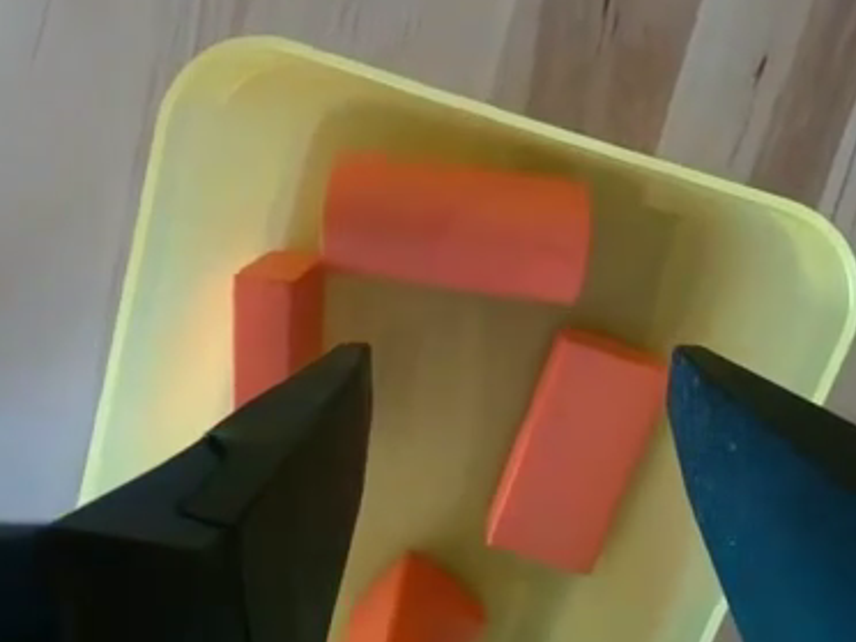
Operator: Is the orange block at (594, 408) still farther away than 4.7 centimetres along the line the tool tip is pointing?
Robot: yes
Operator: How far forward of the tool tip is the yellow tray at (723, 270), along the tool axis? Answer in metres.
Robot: 0.085 metres
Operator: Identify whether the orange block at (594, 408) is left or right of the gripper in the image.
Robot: right
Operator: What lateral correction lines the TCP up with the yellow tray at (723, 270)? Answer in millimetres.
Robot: right: 57 millimetres
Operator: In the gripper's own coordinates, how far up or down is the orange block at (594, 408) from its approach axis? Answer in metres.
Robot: down: 0.041 metres
